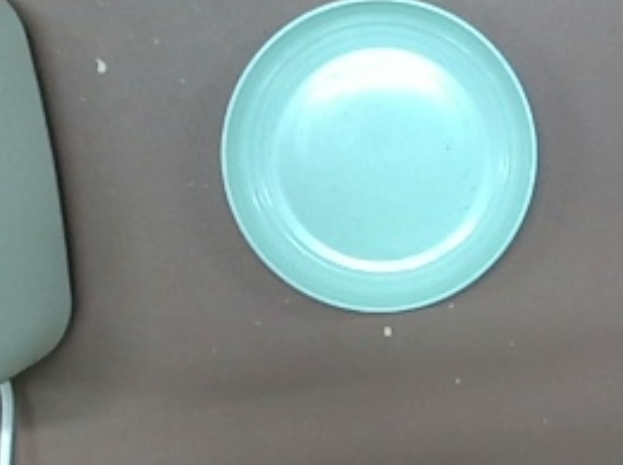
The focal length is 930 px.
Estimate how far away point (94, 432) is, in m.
0.63
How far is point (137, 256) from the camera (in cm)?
61.6
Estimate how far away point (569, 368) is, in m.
0.63
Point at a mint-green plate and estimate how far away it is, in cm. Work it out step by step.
Location: (378, 137)
Edge pixels: (223, 155), (535, 155)
Size in the image = 535 − 223 = 312 px
Actual size ≈ 19.9 cm
Distance = focal length × actual size / size in the image = 930 × 19.9 / 312 = 59.3 cm
